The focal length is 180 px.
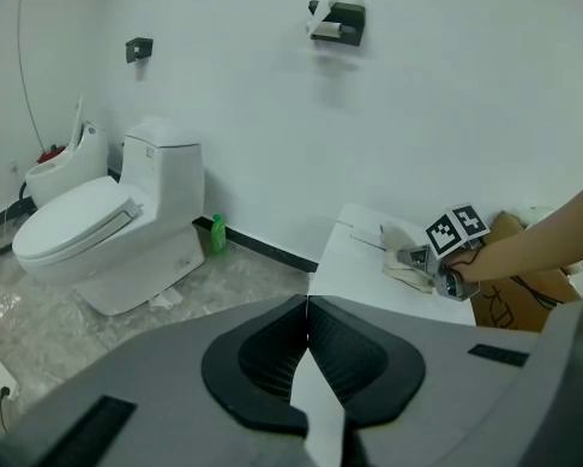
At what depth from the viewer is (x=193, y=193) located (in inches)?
25.53

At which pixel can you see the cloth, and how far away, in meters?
[404,271], 0.365 meters

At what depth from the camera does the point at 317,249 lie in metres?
0.88

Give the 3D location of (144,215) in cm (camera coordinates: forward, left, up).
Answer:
(53.7, 50.4, 4.4)

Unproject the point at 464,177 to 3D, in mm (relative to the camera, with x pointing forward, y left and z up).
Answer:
(466, -626, 182)

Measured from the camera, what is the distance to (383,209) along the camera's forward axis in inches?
25.78

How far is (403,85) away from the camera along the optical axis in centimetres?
39.7

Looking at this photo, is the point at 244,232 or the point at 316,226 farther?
the point at 244,232

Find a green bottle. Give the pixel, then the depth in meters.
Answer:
(217, 234), 0.942 meters

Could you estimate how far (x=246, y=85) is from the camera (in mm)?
574

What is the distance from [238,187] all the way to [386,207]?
0.68 meters

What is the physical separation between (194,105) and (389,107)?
2.841 feet

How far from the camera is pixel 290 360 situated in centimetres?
10.0

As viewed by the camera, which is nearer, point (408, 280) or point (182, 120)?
point (408, 280)

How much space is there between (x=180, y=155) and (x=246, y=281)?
2.084ft

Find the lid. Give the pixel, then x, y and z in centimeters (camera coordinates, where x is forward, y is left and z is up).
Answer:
(361, 275), at (37.2, -14.8, -9.3)

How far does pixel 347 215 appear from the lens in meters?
0.54

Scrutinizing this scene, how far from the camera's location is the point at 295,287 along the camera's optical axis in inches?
36.09

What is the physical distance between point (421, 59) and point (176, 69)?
1.10 meters

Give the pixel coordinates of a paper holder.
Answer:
[340,18]

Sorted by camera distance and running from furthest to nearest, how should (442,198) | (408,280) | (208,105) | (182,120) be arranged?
(182,120), (208,105), (442,198), (408,280)
